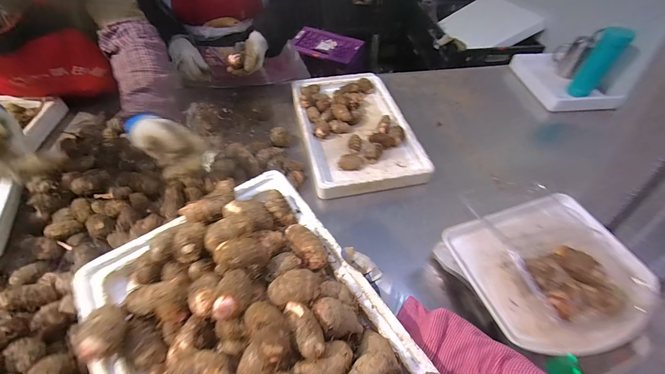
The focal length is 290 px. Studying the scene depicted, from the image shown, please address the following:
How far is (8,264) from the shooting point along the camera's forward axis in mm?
551

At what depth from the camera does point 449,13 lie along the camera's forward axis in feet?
6.26

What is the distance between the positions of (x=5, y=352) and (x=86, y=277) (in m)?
0.24

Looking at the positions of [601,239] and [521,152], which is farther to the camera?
[521,152]

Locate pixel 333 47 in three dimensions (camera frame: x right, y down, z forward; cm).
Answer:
(0.6, -86.7, 180.6)

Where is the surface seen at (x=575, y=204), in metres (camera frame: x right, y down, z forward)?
(0.468, 0.033, 0.557)

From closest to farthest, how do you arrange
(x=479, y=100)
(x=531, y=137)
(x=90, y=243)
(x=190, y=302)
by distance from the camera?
(x=190, y=302) → (x=90, y=243) → (x=531, y=137) → (x=479, y=100)

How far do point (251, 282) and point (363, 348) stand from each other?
0.472 ft

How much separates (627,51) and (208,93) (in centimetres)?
136.1

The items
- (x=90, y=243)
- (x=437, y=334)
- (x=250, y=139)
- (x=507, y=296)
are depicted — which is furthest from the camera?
(x=250, y=139)

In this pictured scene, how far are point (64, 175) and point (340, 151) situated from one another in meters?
0.66

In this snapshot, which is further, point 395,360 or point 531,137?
point 531,137

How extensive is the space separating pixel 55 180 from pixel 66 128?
0.33m

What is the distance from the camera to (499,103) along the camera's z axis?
4.109 ft

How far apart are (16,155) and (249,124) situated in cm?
52.4

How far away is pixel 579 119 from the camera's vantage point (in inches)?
35.92

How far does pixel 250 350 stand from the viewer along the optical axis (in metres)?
0.28

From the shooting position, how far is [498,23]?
1.68 metres

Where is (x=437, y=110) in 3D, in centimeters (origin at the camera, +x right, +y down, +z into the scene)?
(35.3, -25.7, 97.2)

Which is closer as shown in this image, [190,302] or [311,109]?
[190,302]

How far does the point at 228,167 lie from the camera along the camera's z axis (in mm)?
682

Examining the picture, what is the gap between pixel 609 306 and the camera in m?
0.42

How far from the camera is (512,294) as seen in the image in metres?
0.46
